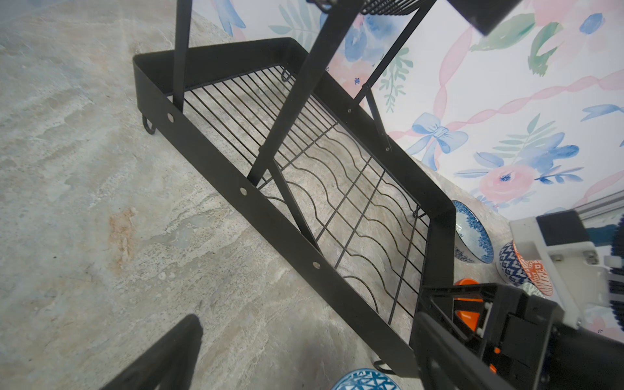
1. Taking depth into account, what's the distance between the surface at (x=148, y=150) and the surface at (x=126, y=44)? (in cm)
Approximately 16.6 centimeters
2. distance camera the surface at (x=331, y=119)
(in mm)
Approximately 444 millimeters
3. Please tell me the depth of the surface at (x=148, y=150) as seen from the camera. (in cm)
Approximately 24.1 centimeters
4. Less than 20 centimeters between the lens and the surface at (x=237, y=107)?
Nope
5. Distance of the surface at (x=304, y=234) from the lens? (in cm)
Approximately 22.7 centimeters
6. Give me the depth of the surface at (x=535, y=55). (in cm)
Approximately 39.9 centimeters
